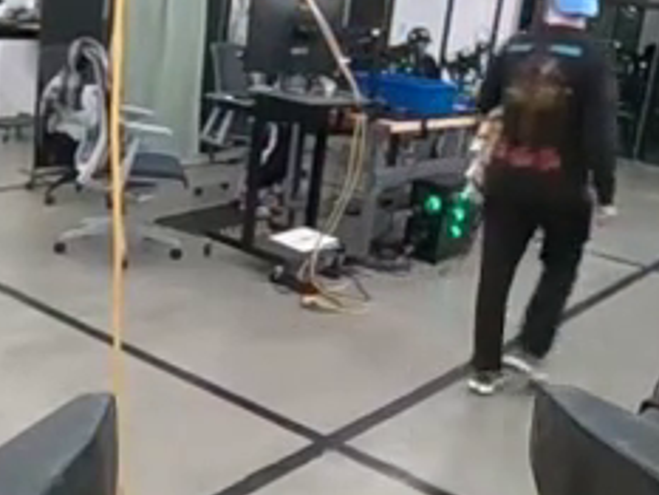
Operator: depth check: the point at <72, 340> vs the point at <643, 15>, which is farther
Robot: Of the point at <72, 340> and the point at <643, 15>, the one sitting further away is the point at <643, 15>.
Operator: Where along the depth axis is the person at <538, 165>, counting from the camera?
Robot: From where the picture was taken, the person at <538, 165> is about 3.26 meters away.
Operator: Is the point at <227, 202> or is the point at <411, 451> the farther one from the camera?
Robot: Of the pair the point at <227, 202> and the point at <411, 451>, the one farther out is the point at <227, 202>.
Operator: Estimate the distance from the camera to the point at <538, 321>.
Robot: In this image, the depth of the point at <538, 321> is roughly 3.60 meters.
